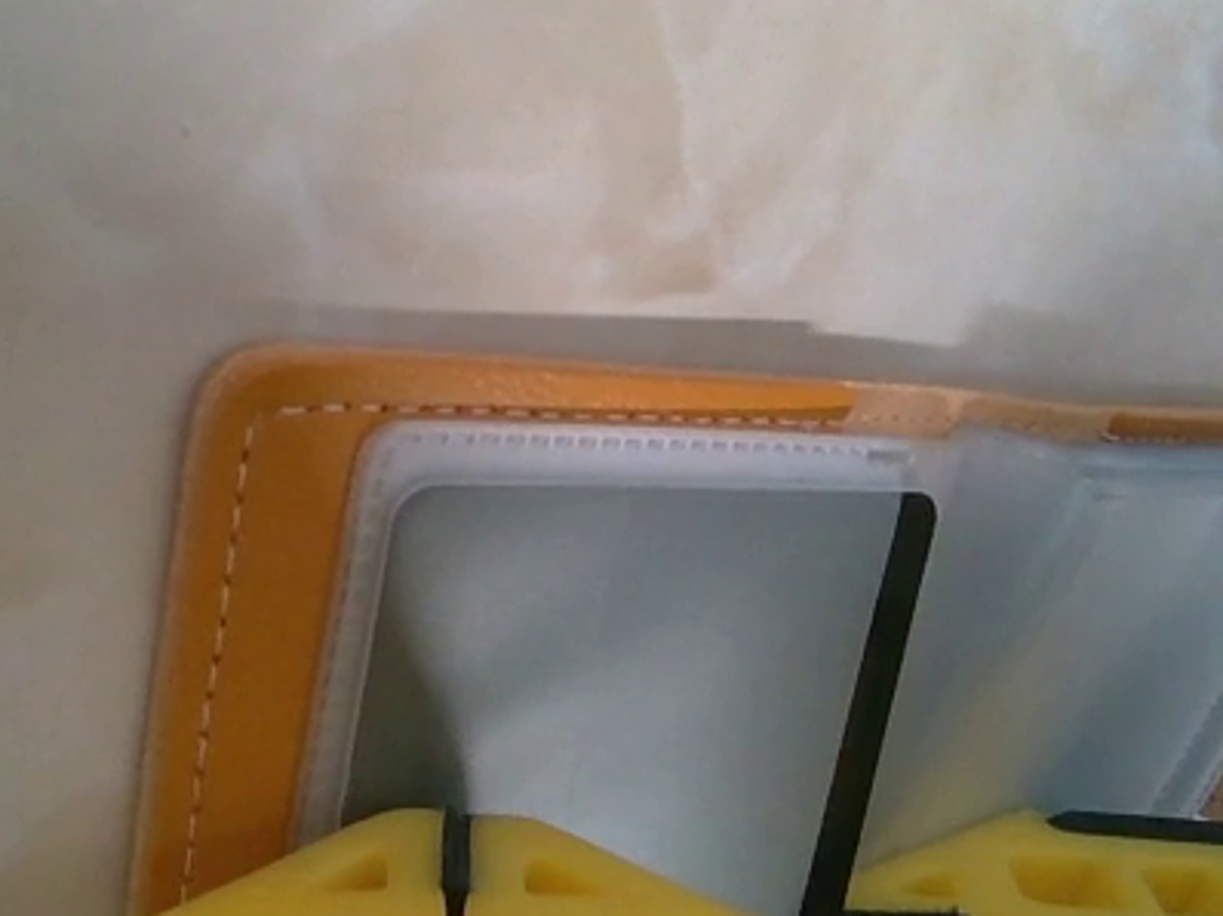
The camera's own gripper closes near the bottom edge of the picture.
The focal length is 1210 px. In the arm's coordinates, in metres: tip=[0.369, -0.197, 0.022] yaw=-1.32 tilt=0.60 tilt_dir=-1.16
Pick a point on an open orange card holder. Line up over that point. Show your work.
Open orange card holder: at (238, 643)
Where the gripper would land: (403, 823)
Offset right in the picture ≈ -0.014 m
Offset up in the picture ≈ 0.023 m
Picture right, in the arm's axes = (cos(yaw), sin(yaw)) = (cos(-1.32), sin(-1.32)) = (0.248, -0.969)
Picture up, in the arm's axes = (-sin(yaw), cos(yaw)) = (0.969, 0.248)
Move = offset right · picture right + offset up · picture up = -0.014 · (0.248, -0.969) + 0.023 · (0.969, 0.248) = (0.019, 0.019) m
Goal = tip + move = (0.369, -0.197) + (0.019, 0.019) = (0.388, -0.178) m
Length of the move = √(0.019² + 0.019²) = 0.027 m
Lined up to begin with (within 0.02 m)? 0.027 ≥ 0.02, so no
